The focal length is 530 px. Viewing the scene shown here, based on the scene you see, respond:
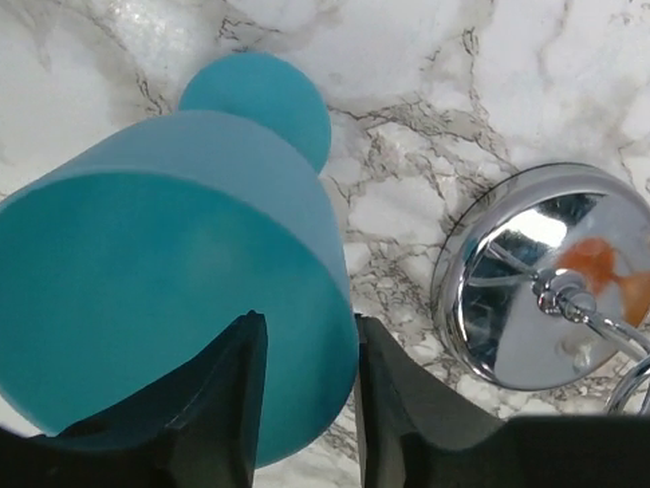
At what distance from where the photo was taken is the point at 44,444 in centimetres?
4.1

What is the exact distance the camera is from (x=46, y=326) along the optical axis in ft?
0.48

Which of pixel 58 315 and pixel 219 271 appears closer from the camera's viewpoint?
pixel 58 315

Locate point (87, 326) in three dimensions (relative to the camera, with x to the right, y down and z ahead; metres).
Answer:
(-0.072, 0.025, 0.159)

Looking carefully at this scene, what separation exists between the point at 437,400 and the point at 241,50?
21.4 cm

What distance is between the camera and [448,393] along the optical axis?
0.289 feet

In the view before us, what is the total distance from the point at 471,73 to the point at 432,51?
0.081 feet

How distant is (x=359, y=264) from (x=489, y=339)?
92 millimetres

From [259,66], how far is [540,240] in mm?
179

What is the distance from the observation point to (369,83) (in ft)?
0.88

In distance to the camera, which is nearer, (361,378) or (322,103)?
(361,378)

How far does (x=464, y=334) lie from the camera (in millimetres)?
309

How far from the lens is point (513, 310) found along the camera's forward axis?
0.31 meters

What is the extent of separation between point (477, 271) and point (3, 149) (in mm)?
251

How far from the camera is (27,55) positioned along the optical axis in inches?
9.40

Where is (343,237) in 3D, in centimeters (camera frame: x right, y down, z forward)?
(1.1, -0.3, 29.6)

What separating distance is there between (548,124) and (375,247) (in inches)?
4.68

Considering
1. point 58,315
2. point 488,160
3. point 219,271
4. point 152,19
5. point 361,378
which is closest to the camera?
point 361,378

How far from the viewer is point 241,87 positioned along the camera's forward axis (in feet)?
0.82

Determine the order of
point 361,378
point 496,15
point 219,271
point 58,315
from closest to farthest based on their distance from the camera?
point 361,378, point 58,315, point 219,271, point 496,15

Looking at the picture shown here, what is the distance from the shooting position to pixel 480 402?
35.7 centimetres

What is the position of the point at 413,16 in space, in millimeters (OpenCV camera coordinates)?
(44, -112, 262)

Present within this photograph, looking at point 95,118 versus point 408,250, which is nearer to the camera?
point 95,118
